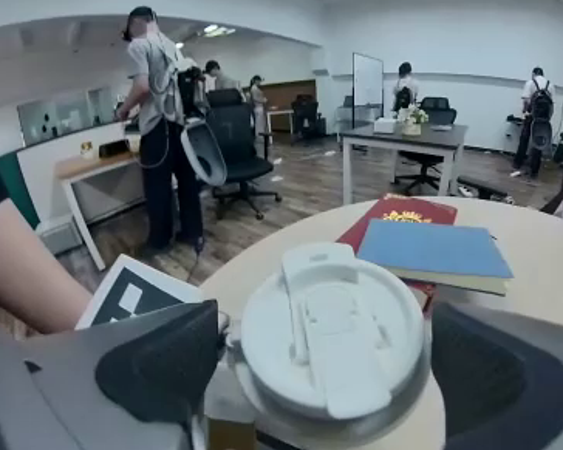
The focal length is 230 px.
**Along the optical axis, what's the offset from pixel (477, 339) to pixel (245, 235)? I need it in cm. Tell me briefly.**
Pixel (245, 235) sits deeper in the scene than pixel (477, 339), by 188 centimetres.

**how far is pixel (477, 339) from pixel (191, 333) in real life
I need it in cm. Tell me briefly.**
Pixel (477, 339) lies at a distance from pixel (191, 333) of about 8 centimetres.

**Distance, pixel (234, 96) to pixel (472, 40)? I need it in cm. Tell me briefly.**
distance from pixel (234, 96) to pixel (472, 40) is roughly 419 centimetres

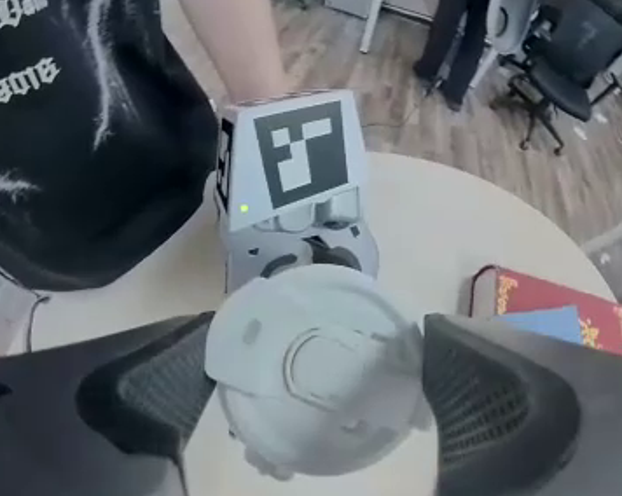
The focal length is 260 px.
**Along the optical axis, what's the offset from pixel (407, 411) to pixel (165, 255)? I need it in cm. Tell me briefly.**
Pixel (165, 255) sits deeper in the scene than pixel (407, 411), by 21 centimetres.

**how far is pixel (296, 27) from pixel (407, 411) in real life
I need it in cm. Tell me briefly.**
Pixel (296, 27) lies at a distance from pixel (407, 411) of about 234 centimetres.

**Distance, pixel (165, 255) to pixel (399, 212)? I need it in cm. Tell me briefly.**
distance from pixel (165, 255) to pixel (399, 212) is roughly 30 centimetres

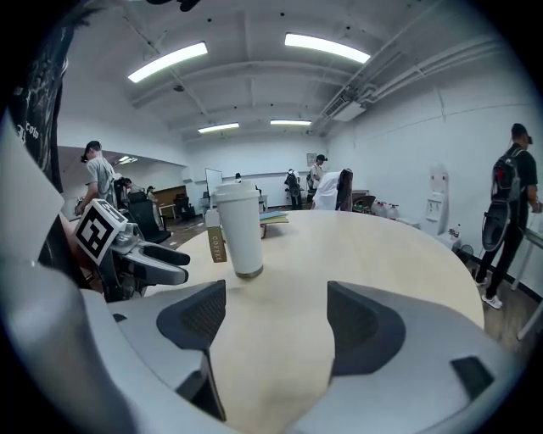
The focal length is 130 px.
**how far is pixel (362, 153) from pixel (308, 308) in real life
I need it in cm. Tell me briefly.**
Pixel (362, 153) lies at a distance from pixel (308, 308) of about 420 centimetres.

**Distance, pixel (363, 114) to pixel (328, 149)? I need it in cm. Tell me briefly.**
distance from pixel (363, 114) to pixel (328, 149) is roughly 221 centimetres

